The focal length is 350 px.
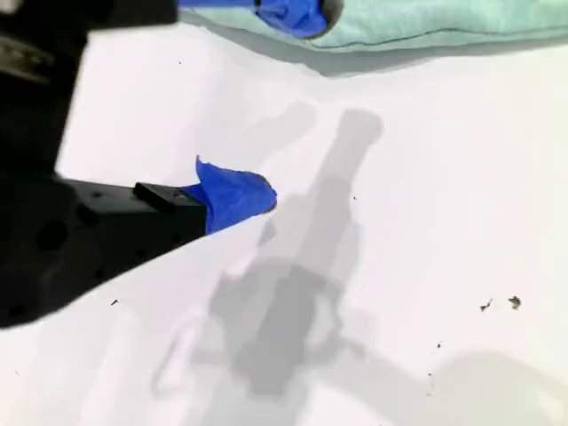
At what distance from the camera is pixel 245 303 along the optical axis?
0.138 m

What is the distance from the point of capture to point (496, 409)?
0.283 ft

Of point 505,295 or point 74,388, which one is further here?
point 74,388

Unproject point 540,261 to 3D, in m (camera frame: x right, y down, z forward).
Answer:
(0.067, 0.012, 0.091)

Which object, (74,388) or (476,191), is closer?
(476,191)

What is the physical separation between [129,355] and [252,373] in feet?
0.241

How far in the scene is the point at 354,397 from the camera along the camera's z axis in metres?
0.106

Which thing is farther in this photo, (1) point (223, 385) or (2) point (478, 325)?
(1) point (223, 385)

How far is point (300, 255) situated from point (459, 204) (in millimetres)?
57

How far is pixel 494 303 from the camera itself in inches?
3.65

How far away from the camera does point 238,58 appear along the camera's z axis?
18.4 cm

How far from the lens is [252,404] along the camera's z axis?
124 millimetres

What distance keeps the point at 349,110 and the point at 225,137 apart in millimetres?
65

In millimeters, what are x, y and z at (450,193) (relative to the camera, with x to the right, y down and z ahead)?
(51, -7, 108)

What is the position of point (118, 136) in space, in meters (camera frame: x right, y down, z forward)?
(-0.110, -0.053, 0.227)

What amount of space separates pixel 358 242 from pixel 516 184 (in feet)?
0.163

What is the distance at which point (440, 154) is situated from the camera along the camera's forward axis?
113mm

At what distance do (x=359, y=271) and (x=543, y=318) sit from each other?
51 millimetres

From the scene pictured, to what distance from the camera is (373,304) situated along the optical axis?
11.1cm

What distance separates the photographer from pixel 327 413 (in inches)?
4.29

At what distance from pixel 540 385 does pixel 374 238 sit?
57 millimetres
